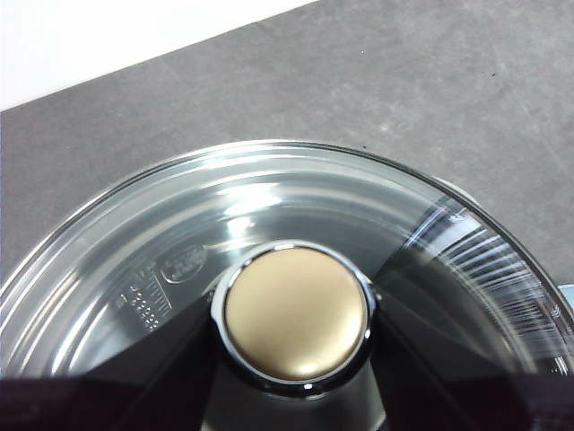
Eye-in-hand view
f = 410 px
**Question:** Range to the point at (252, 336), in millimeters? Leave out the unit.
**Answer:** 105

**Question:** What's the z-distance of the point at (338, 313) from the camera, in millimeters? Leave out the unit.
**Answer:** 107

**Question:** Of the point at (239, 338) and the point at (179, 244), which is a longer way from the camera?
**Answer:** point at (179, 244)

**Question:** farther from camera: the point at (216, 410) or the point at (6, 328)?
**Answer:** point at (6, 328)

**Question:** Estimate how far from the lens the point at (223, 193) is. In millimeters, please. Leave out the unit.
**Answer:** 184

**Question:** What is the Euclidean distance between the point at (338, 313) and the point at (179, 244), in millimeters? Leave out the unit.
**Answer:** 96

